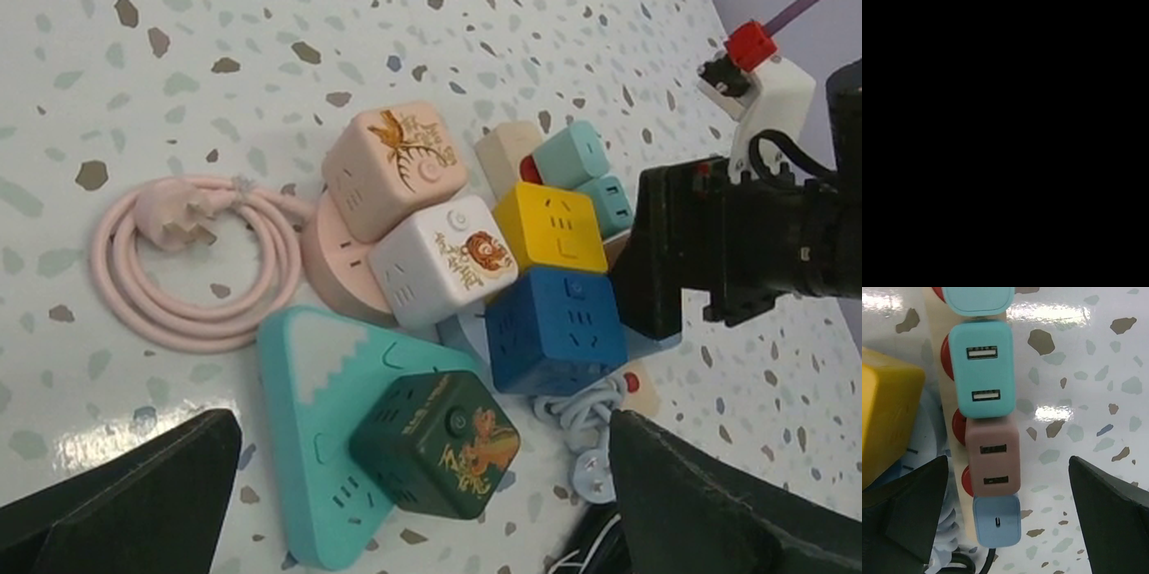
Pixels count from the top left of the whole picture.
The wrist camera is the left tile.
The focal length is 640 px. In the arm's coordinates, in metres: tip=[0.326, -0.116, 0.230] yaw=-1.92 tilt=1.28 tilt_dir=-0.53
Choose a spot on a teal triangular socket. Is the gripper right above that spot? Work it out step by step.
Teal triangular socket: at (307, 409)
Going straight down, the gripper lands at: (214, 503)
Gap right in the picture ~ 0.030 m
Gap up in the picture ~ 0.044 m
Picture right, in the arm's axes = (cos(yaw), sin(yaw)) = (cos(-1.92), sin(-1.92)) = (-0.342, -0.940)
Picture up, in the arm's axes = (-sin(yaw), cos(yaw)) = (0.940, -0.342)
Move = gap right * picture right + gap up * picture up = 0.030 * (-0.342, -0.940) + 0.044 * (0.940, -0.342) = (0.031, -0.043) m
Goal = tip + move = (0.326, -0.116) + (0.031, -0.043) = (0.357, -0.159) m
Distance to move = sqrt(0.031**2 + (-0.043)**2) = 0.053 m
Lined up (within 0.02 m)? 0.053 >= 0.02, so no
